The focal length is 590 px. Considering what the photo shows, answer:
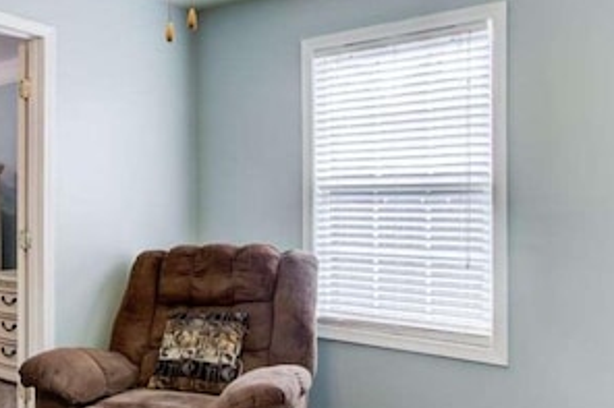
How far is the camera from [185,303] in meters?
2.83

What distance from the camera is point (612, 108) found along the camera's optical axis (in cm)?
264

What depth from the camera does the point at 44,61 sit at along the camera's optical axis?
102 inches

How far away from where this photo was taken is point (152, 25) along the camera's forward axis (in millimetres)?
3298

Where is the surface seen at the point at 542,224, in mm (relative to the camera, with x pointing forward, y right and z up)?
(2755, 954, -86)

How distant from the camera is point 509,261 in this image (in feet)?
9.22

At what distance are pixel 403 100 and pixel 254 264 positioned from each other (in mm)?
1083

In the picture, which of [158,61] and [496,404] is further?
[158,61]

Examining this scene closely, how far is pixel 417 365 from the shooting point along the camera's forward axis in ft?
9.78

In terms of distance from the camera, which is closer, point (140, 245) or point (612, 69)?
point (612, 69)

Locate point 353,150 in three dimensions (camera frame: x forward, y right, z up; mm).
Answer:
(3150, 212, 278)

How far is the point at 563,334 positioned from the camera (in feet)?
8.93

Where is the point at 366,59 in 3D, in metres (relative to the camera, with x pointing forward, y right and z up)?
(3.12, 0.27, 0.74)

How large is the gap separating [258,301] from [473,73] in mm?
1425

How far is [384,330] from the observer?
305 centimetres

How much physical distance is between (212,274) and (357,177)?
0.90 m

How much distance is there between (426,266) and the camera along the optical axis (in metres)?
2.99

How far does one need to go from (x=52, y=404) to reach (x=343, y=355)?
1.54 m

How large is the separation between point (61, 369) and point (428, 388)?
67.4 inches

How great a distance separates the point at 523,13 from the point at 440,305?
1339mm
